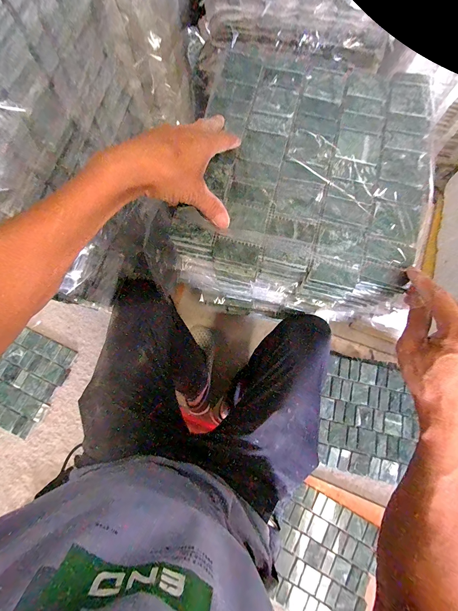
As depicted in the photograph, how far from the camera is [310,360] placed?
0.466 meters

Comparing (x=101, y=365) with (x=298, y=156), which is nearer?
(x=298, y=156)

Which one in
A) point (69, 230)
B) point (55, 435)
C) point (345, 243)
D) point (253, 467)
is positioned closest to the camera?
point (69, 230)

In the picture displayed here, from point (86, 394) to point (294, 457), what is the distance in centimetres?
37.0

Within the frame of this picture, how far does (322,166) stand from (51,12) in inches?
11.98

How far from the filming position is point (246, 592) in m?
0.220

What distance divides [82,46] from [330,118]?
300 mm

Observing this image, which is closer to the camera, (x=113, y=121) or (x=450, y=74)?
(x=113, y=121)

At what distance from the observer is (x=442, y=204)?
0.702 meters

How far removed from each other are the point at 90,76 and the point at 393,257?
0.405 m

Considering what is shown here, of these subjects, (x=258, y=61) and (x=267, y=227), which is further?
(x=258, y=61)

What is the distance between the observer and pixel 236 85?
36.2 cm

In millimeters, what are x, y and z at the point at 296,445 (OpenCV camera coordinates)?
(111, 231, 431)

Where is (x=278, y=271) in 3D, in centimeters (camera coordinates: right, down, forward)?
(6.3, -4.4, 33.7)

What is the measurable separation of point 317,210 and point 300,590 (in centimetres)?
98.5

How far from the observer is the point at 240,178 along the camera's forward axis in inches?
13.06

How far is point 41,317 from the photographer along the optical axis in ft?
2.954

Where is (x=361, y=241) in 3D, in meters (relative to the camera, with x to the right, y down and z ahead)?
(0.157, -0.076, 0.309)

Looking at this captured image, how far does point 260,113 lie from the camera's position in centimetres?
35.4

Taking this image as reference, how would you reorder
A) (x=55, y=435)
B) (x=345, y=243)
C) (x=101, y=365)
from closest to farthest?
(x=345, y=243)
(x=101, y=365)
(x=55, y=435)

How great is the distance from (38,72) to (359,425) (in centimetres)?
89.2

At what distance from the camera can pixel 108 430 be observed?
18.03 inches

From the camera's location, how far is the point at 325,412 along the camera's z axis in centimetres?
71.5
